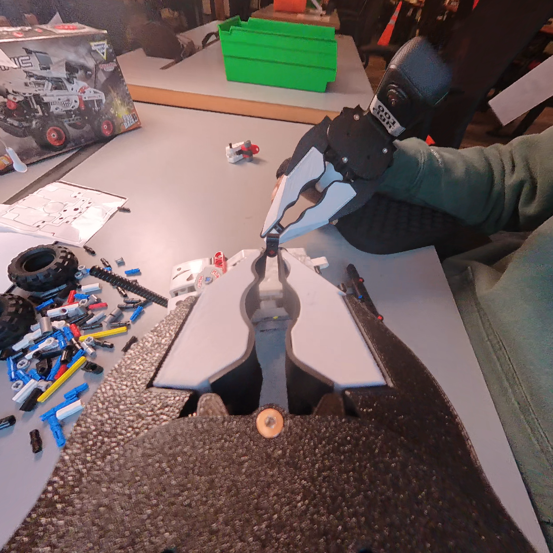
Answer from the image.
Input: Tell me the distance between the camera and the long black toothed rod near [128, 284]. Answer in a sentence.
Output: The long black toothed rod near [128, 284] is at a depth of 157 millimetres.
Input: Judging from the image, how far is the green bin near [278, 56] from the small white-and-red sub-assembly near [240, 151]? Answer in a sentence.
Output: The green bin near [278, 56] and the small white-and-red sub-assembly near [240, 151] are 337 millimetres apart.
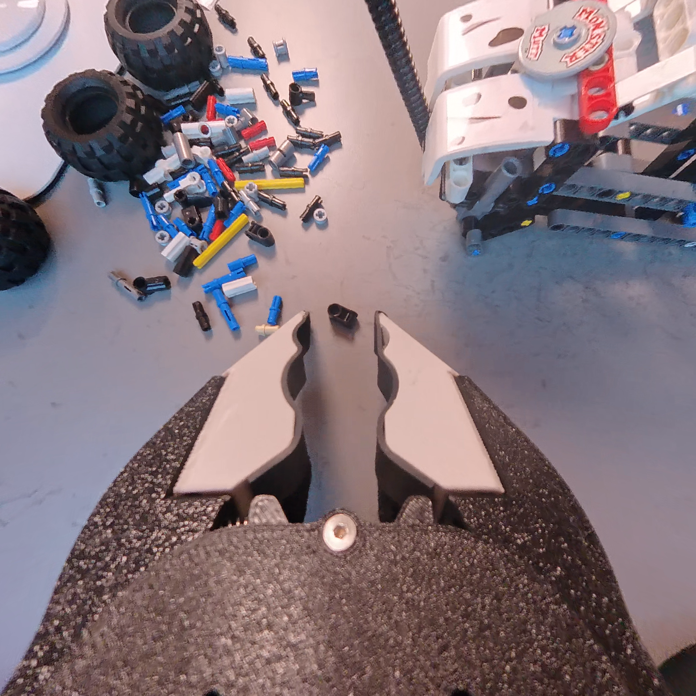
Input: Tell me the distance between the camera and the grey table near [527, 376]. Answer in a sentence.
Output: The grey table near [527, 376] is at a depth of 149 millimetres.
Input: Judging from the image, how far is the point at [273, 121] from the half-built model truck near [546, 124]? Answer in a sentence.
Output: The point at [273, 121] and the half-built model truck near [546, 124] are 154 millimetres apart.
